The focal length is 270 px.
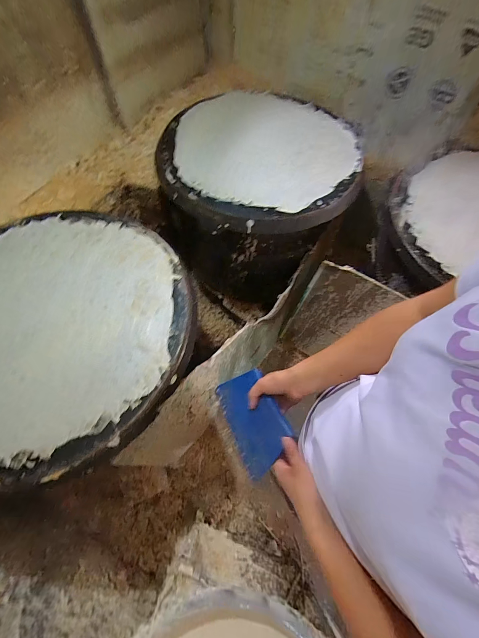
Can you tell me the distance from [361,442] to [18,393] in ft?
1.89

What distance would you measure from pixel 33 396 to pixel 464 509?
24.21 inches

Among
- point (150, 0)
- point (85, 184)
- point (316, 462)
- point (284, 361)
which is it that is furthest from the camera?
point (284, 361)

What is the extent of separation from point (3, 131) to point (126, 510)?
4.005 ft

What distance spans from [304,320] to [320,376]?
2.119ft

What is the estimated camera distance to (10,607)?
1.806 ft

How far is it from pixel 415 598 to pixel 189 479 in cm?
102.6

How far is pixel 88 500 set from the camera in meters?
0.94

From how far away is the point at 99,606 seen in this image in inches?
26.95

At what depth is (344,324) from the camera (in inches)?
36.81

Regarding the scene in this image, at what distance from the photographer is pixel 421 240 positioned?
69.1 centimetres

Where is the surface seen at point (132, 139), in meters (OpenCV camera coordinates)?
(-0.362, -0.609, 0.925)

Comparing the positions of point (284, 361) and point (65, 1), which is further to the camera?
point (284, 361)

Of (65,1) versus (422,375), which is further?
(65,1)

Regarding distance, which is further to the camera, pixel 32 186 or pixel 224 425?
pixel 32 186

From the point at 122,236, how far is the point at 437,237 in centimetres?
78.6

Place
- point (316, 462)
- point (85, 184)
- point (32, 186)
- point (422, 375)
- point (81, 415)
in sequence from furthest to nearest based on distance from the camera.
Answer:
point (85, 184)
point (32, 186)
point (81, 415)
point (316, 462)
point (422, 375)

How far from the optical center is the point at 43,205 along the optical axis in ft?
2.75

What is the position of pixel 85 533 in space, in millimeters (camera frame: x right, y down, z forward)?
(-510, 708, 901)

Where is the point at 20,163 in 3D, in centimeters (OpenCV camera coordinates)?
(-62.9, -44.6, 78.3)

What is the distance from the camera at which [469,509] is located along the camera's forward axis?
15.1 centimetres

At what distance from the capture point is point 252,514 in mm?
1034

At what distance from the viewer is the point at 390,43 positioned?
2.644 feet
